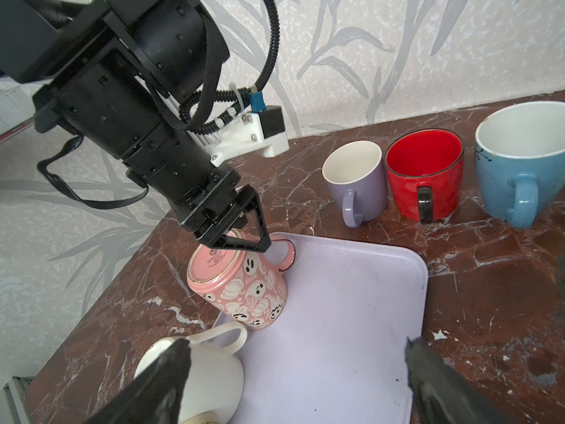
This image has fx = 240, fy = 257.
Question: If this image were spun half a turn, would the gripper appear left of the pink mug?
Answer: yes

Question: If a conveyor moved the pink mug sideways until it reached the gripper, would it carry the pink mug right or left in the camera image?
Answer: right

